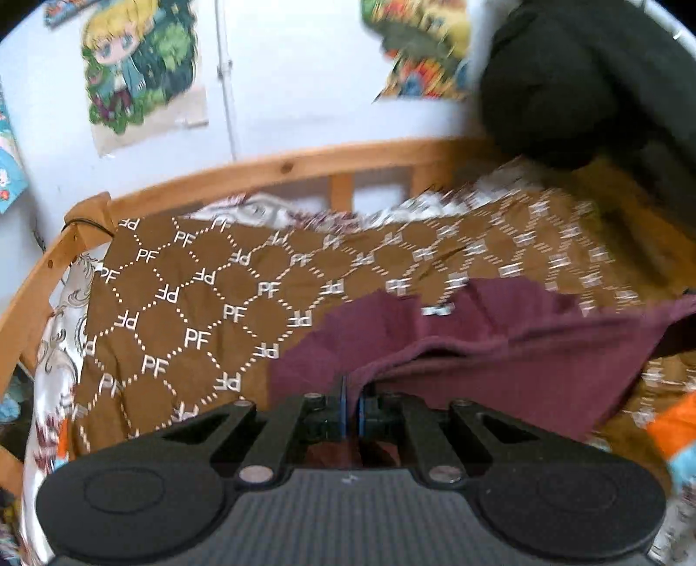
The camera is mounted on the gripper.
Q: The surface at (437, 87) is less than 300 millimetres from camera, true? Return a boolean.
A: False
Q: Which is nearer to us in this shot, the surface at (300, 104) or the surface at (139, 249)?
A: surface at (139, 249)
Q: Now determine: the surface at (486, 226) or the surface at (168, 461), which is farther from the camera?
A: surface at (486, 226)
Q: If I'm looking through this camera, how far away is the surface at (325, 143)? Give it in millimetres. Number only.
A: 632
Q: So how far is the surface at (168, 461) from the surface at (437, 87)? Give it in millimetres. Number only.
A: 804
Q: How much distance separates the camera from the surface at (509, 298)? Give it in millimetres. Number only.
A: 462
